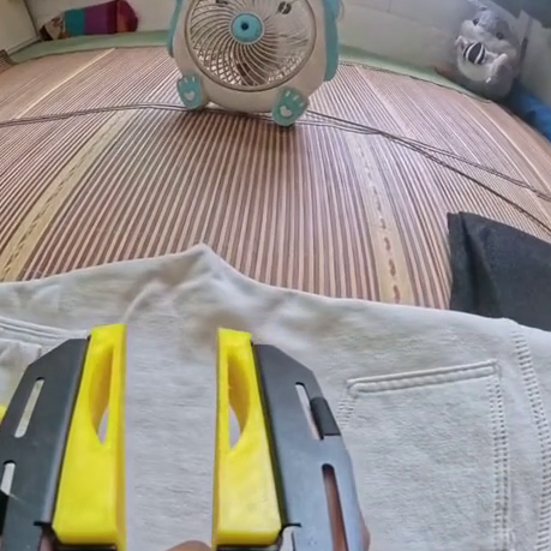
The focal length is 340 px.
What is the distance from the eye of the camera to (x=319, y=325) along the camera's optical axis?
325 millimetres

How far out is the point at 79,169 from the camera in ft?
1.620

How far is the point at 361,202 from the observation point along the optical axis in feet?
1.739

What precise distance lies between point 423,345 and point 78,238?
1.377 feet

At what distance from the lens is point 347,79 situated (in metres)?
1.057

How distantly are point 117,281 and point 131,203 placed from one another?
0.569 ft

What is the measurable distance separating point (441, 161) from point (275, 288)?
1.858 feet

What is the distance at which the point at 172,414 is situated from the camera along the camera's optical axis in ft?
0.862

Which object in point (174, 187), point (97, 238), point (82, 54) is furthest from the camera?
point (82, 54)

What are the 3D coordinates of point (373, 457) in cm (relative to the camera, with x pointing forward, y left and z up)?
(24.9, -8.8, -14.2)

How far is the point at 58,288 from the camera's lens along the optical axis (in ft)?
1.003

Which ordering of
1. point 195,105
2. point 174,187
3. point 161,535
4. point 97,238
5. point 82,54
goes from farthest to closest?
point 82,54 > point 195,105 > point 174,187 > point 97,238 > point 161,535

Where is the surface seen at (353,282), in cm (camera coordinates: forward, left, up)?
(41.2, -9.5, -0.7)

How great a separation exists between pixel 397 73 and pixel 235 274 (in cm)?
139.0

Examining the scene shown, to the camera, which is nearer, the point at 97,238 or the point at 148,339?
the point at 148,339

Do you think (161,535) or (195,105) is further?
(195,105)

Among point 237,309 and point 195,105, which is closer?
point 237,309

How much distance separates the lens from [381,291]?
41.0cm

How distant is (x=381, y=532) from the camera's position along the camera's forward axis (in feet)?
0.694

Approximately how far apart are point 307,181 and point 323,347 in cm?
31.5

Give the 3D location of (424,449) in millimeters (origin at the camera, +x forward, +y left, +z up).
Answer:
(247, -131, -133)

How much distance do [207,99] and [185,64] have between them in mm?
88

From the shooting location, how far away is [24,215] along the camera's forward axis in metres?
0.406
